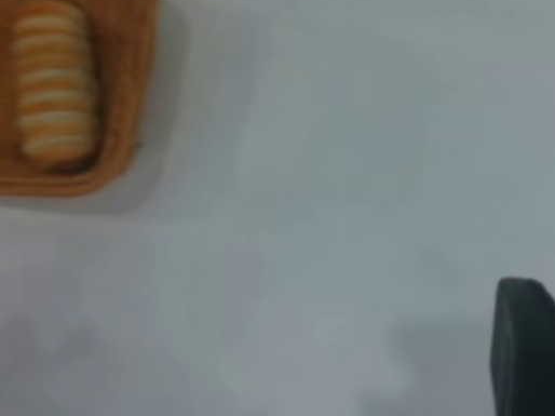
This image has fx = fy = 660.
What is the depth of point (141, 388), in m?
0.537
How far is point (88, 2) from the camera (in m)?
0.577
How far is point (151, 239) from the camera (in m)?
0.566
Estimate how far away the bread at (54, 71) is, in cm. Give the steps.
Physical span ≈ 14.9 cm
Endpoints: (49, 0), (61, 169)
Span in pixels = √((61 - 49)² + (169 - 0)²) = 169 px
Distance from the camera = focal length · physical span / span in pixels = 660 · 14.9 / 169 = 58.2 cm
